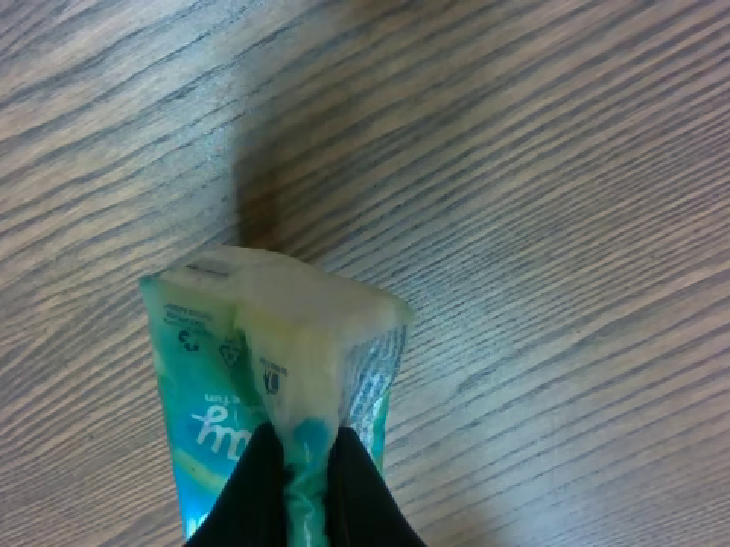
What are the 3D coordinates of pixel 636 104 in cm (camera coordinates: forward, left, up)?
(15.1, -7.9, 5.0)

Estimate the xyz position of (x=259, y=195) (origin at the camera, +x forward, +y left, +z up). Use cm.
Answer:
(14.9, 3.3, 2.4)

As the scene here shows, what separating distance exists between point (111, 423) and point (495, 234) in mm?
155

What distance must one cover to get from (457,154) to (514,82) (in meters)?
0.025

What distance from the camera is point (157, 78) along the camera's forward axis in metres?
0.132

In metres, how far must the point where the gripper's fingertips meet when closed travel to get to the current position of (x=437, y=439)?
0.115

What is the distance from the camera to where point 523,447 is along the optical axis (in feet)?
0.673

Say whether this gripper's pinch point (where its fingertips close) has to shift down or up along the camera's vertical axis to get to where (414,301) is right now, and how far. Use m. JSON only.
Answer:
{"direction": "up", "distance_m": 0.025}

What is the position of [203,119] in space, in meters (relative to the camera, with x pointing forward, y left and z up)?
(0.138, 0.047, 0.045)

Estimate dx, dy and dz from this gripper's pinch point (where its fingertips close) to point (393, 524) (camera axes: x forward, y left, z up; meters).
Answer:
(-0.036, -0.012, 0.005)

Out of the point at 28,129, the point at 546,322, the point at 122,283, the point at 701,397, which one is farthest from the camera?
the point at 701,397

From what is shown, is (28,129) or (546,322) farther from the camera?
(546,322)

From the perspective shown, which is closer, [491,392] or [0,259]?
[0,259]

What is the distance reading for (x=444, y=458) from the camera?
203mm

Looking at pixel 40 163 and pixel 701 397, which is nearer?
pixel 40 163

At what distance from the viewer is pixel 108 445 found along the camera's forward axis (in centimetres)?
18.4

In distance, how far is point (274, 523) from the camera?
0.068 meters

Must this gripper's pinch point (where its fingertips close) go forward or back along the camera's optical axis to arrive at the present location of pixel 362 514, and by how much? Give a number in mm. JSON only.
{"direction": "back", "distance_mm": 34}

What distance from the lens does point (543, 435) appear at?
0.203 metres

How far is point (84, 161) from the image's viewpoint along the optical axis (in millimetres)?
139

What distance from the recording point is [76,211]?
0.475ft

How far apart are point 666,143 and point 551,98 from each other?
41 mm

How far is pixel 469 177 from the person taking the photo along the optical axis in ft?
0.508

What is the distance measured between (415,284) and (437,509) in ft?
0.361

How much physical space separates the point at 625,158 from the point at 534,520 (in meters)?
0.159

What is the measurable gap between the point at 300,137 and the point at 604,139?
92 millimetres

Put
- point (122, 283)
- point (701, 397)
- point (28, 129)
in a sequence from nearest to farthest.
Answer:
point (28, 129) < point (122, 283) < point (701, 397)
